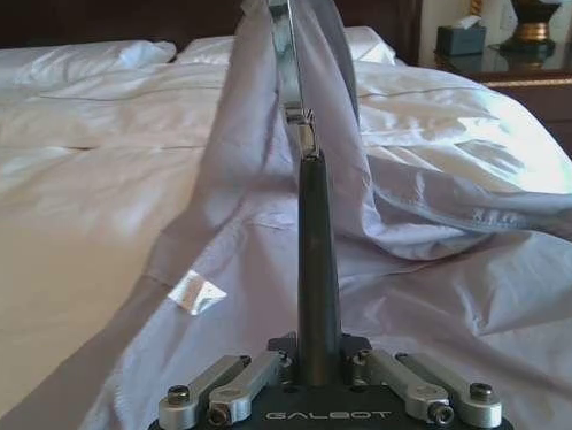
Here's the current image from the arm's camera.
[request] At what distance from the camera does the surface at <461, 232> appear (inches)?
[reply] Looks like 18.3 inches.
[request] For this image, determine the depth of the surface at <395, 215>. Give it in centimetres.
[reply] About 45.8 centimetres.
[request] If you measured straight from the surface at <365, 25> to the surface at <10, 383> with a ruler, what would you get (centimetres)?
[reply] I'd say 177.4 centimetres.
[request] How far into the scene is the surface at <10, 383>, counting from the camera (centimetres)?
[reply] About 38.2 centimetres from the camera.
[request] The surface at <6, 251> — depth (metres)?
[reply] Somewhere near 0.573 metres.
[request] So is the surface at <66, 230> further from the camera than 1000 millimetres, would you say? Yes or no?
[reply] no
